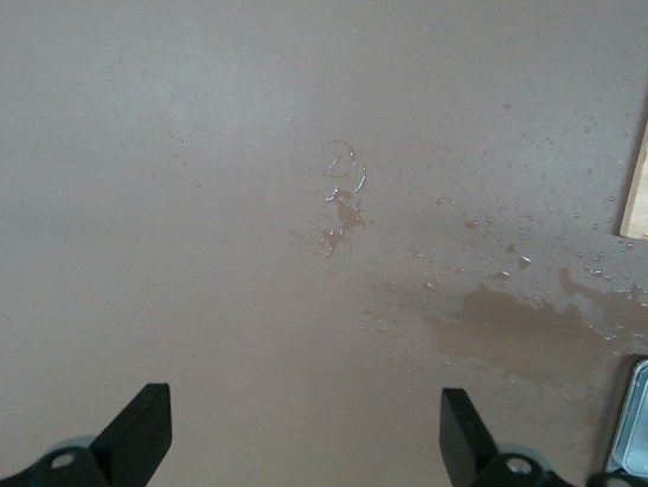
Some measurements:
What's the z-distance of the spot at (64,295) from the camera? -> 0.602 m
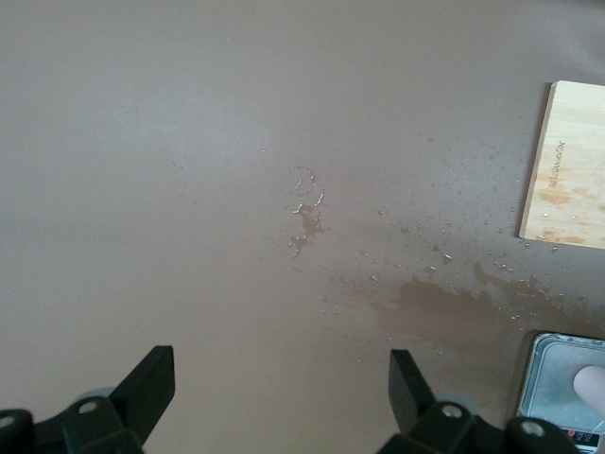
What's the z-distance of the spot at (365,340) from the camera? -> 0.612 m
